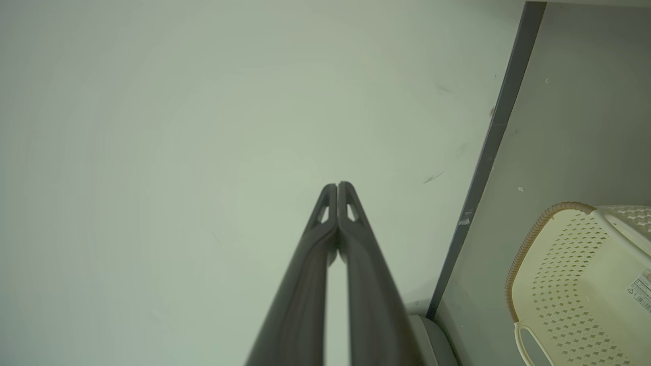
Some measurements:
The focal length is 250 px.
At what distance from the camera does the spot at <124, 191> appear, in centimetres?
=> 57
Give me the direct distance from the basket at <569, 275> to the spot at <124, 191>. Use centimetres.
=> 93
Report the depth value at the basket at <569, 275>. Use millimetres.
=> 433
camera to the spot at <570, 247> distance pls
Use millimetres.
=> 396
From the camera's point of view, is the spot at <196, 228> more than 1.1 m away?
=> no
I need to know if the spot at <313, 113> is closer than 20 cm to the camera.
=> no
